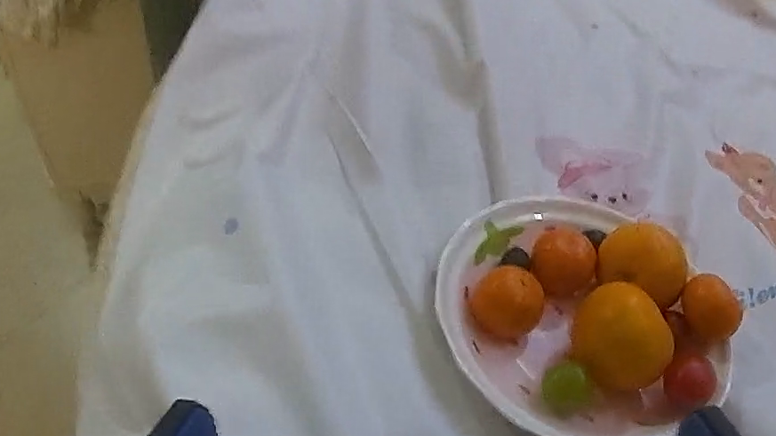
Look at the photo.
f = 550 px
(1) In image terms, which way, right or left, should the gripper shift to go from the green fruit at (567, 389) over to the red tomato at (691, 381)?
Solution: right
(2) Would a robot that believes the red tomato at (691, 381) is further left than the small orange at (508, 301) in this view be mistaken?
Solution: yes
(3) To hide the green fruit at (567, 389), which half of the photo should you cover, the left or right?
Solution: right
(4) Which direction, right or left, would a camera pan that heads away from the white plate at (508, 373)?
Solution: left
